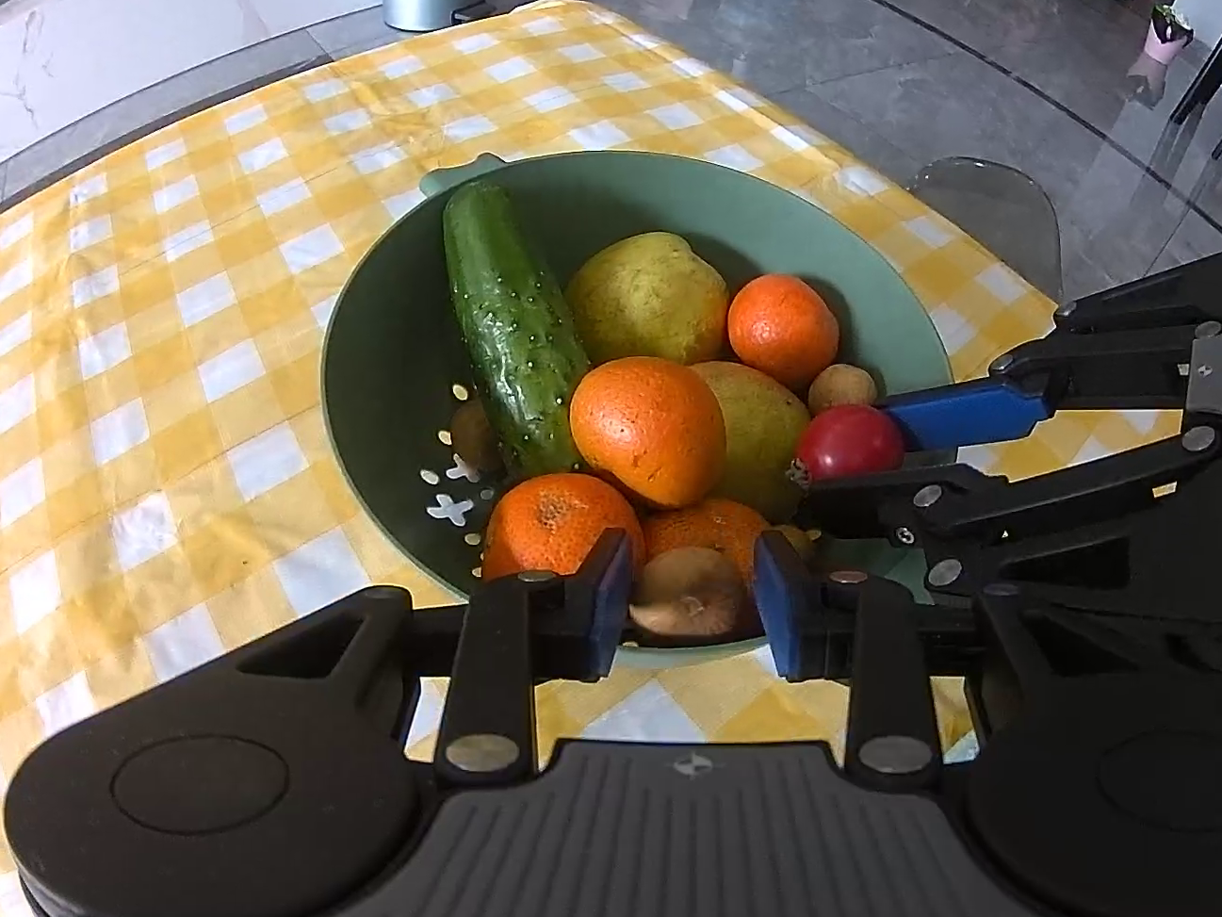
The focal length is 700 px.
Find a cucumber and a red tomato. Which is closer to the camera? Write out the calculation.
Cucumber: at (528, 358), depth ≈ 21.4 cm
Red tomato: at (853, 438), depth ≈ 19.2 cm
Compare the depths: 19.2 < 21.4
Closer: red tomato
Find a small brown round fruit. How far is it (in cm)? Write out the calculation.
Position in the image: (841, 384)
Edge pixels: (808, 393), (874, 380)
Size in the image = √((874 − 808)² + (393 − 380)²) = 67 px
True size ≈ 2.4 cm
Depth = focal length × true size / size in the image = 700 × 2.4 / 67 = 25.1 cm
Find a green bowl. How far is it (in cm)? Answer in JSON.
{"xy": [397, 370], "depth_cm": 22.5}
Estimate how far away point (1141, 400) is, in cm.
15.2
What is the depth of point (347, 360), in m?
0.194
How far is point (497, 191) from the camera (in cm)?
23.5
